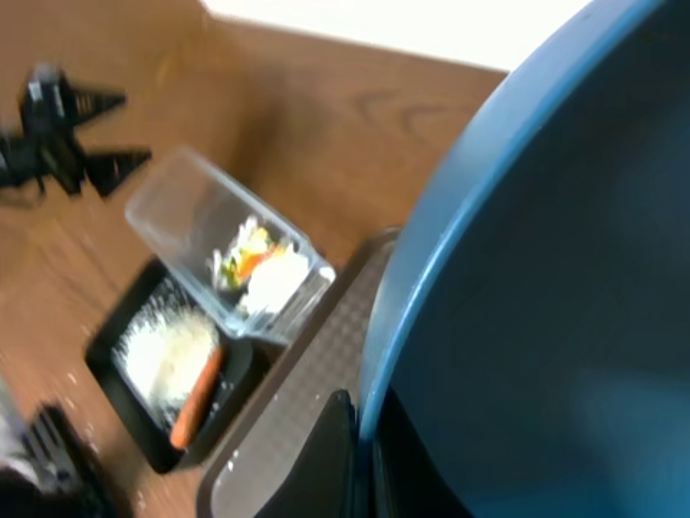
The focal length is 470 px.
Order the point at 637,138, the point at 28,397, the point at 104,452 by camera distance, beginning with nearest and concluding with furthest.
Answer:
the point at 637,138 < the point at 104,452 < the point at 28,397

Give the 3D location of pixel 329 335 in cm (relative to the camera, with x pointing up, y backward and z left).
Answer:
(-9.0, -55.2, 1.7)

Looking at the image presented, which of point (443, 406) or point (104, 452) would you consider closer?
point (443, 406)

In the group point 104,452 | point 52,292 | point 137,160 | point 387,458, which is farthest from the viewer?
point 52,292

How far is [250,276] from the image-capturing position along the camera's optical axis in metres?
0.589

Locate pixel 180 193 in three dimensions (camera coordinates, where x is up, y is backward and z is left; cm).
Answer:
(9.7, -69.1, 24.3)

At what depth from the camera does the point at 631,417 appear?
129 mm

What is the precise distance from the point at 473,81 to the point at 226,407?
515 millimetres

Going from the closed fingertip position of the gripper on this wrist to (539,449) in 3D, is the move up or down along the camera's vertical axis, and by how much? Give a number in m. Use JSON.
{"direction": "down", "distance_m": 0.020}

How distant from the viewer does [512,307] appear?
111mm

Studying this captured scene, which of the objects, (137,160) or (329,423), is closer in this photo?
(329,423)

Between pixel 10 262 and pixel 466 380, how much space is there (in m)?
1.081

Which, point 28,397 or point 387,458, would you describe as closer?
point 387,458

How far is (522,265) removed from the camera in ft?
0.344

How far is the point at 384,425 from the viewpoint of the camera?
0.261 ft

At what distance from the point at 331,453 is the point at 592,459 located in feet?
0.334

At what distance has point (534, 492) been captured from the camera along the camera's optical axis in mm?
134

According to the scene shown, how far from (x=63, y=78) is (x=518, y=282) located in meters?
0.525

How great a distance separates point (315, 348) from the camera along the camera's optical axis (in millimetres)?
554

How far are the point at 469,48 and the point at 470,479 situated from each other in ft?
1.923

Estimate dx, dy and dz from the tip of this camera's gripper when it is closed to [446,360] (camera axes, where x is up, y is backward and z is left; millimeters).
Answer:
(11, -13, -23)

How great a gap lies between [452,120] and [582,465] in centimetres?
53.0

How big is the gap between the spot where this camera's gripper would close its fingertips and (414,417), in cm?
2.0

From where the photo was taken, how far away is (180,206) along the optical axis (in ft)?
2.271

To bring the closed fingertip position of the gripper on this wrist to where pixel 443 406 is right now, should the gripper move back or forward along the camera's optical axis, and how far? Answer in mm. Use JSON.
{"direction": "forward", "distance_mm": 18}

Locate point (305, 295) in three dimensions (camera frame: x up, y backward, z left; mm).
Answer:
(-42, -538, 45)

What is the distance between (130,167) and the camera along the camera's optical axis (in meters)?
0.559
